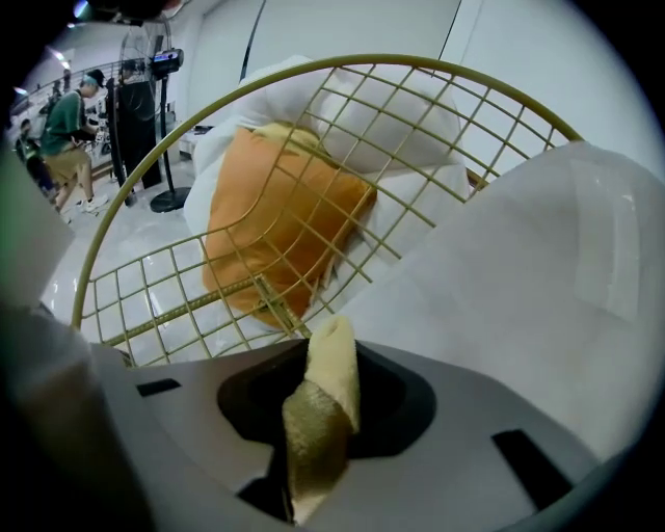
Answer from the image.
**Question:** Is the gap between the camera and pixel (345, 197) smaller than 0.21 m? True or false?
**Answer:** False

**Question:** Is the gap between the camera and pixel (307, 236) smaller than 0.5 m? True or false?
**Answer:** True

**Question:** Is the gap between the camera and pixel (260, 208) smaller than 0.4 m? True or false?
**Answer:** True

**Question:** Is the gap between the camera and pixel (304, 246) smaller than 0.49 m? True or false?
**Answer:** True

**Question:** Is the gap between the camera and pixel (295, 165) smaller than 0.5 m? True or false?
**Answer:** True

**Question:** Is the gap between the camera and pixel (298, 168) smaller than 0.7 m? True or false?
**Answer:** True

